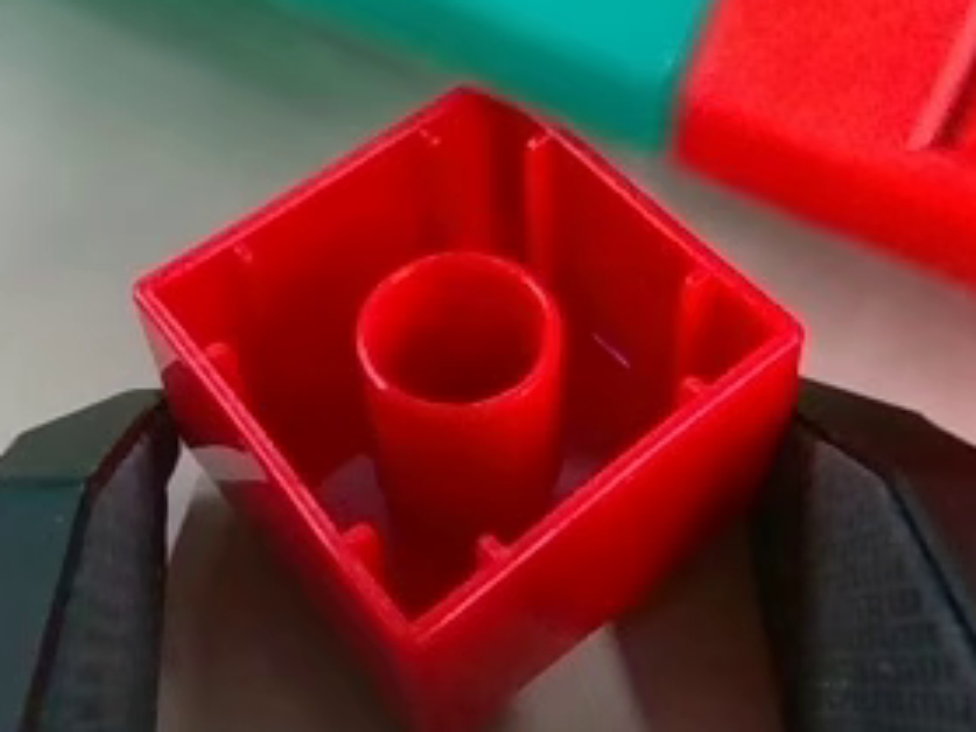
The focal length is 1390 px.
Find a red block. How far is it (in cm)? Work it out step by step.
Pixel: (456, 369)
Edges: (325, 171), (650, 584)
Span in the image = √((650 − 325)² + (584 − 171)²) = 526 px
Physical span ≈ 3.4 cm
Depth = focal length × physical span ÷ span in the image = 1390 × 3.4 ÷ 526 = 9.0 cm
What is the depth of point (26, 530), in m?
0.073
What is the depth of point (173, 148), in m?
0.125
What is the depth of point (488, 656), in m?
0.080
